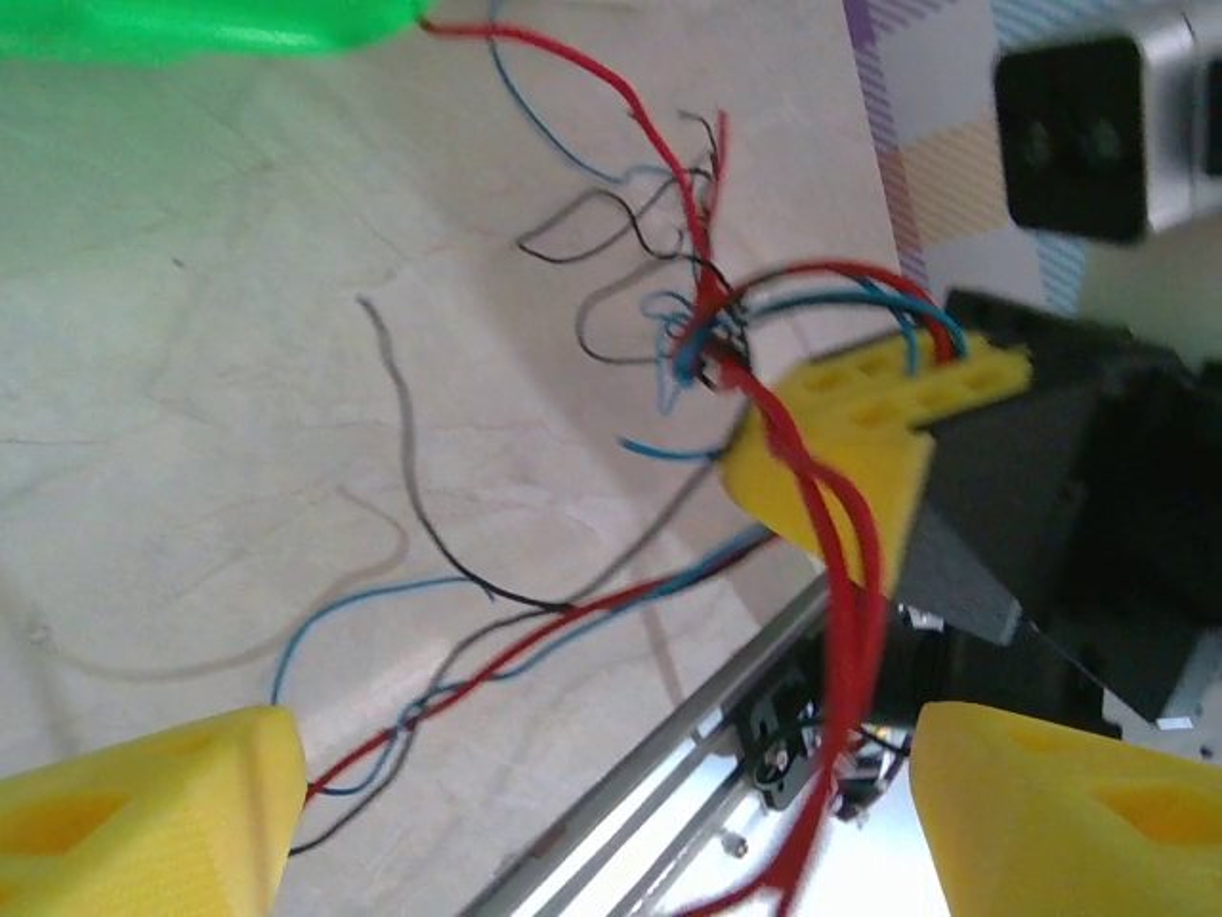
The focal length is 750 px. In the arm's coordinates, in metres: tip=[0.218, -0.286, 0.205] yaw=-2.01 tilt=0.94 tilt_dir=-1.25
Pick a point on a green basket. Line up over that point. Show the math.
Green basket: pixel (117, 33)
Spot straight below the gripper: (166, 644)
Error right in the picture ≈ -0.043 m
Error up in the picture ≈ 0.124 m
Picture right, in the arm's axes = (cos(yaw), sin(yaw)) = (cos(-2.01), sin(-2.01)) = (-0.425, -0.905)
Picture up, in the arm's axes = (-sin(yaw), cos(yaw)) = (0.905, -0.425)
Move = error right × picture right + error up × picture up = -0.043 × (-0.425, -0.905) + 0.124 × (0.905, -0.425) = (0.130, -0.014) m
New position = tip + move = (0.218, -0.286) + (0.130, -0.014) = (0.348, -0.300) m
Distance to move = √(0.130² + (-0.014)²) = 0.131 m
Lined up before the move (within 0.02 m)? 0.131 ≥ 0.02, so no
